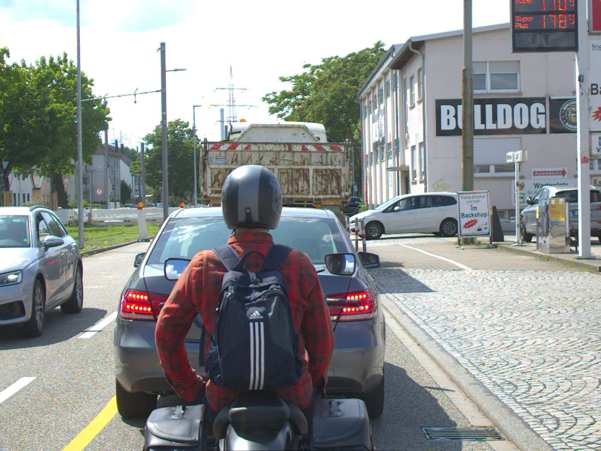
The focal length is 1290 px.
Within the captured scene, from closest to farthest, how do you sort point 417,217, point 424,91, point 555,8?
point 555,8 < point 417,217 < point 424,91

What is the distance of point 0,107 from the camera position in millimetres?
60328

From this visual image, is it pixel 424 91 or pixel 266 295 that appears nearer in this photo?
pixel 266 295

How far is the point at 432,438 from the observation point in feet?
28.0

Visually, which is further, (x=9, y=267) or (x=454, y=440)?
(x=9, y=267)

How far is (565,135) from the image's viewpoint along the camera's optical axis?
4959 cm

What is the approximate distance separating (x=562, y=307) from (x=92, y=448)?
387 inches

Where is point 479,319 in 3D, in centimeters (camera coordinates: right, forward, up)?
(218, 1574, -114)

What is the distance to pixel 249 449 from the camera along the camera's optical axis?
4529mm

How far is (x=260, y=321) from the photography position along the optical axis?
4636 millimetres

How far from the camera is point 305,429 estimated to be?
4862 millimetres

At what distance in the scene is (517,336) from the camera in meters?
13.8

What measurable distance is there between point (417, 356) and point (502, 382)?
2.22 m

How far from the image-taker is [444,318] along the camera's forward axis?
15904 millimetres

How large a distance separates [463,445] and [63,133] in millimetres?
68079

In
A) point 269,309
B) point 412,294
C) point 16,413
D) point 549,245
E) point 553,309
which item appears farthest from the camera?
point 549,245

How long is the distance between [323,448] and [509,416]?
14.9ft

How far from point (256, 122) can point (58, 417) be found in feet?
63.8

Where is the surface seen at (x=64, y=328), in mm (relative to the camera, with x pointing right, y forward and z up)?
(-2764, 15089, -1196)

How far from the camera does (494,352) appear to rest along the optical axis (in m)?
12.6

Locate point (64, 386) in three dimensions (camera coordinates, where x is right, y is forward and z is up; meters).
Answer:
(-1.95, 10.60, -1.32)

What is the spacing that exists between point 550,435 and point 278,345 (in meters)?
4.17

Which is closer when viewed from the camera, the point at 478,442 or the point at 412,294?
the point at 478,442
